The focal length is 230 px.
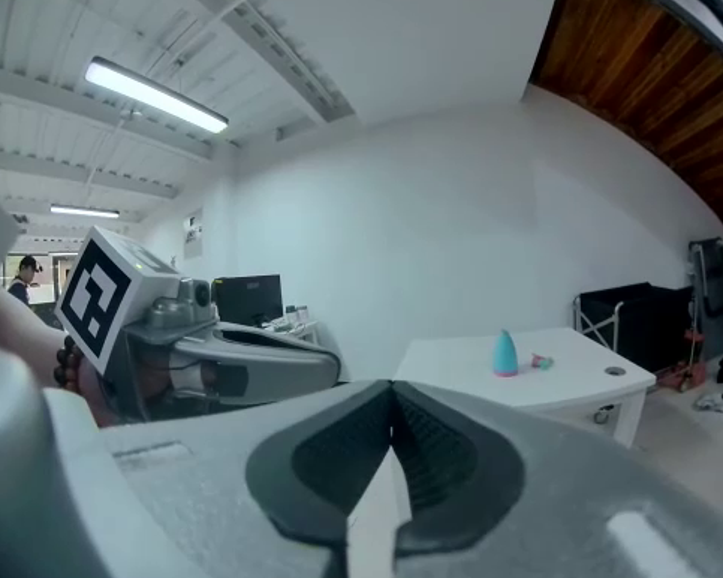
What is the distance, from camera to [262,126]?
205.1 centimetres

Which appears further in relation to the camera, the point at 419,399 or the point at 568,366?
the point at 568,366

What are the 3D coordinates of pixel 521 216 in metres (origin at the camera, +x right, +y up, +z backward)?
(1.179, 0.526, -1.369)

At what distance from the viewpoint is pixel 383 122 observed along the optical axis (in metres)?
1.677

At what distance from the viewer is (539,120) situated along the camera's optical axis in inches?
46.89

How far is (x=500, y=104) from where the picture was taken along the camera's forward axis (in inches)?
50.87

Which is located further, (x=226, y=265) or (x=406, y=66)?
(x=226, y=265)

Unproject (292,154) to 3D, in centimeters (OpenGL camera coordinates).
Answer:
(-73.1, 133.3, -204.9)

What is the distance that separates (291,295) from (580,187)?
268.0 centimetres

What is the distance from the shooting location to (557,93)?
1058 mm

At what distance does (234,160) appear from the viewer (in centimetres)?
230.5

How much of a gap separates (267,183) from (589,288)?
10.168ft

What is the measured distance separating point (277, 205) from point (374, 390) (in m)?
2.385

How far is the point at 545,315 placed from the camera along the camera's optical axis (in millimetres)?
1371

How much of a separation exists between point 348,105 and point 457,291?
200.4 centimetres

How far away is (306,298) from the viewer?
6.928 ft

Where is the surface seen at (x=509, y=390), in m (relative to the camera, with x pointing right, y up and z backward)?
(0.394, -0.288, -0.519)

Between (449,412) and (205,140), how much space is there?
327.8 cm

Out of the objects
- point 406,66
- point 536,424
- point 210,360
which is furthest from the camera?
point 406,66

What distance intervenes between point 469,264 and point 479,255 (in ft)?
0.343

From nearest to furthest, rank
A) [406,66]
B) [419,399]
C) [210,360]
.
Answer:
[419,399]
[210,360]
[406,66]

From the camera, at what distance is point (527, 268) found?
1395 millimetres

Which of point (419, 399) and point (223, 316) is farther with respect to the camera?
point (223, 316)
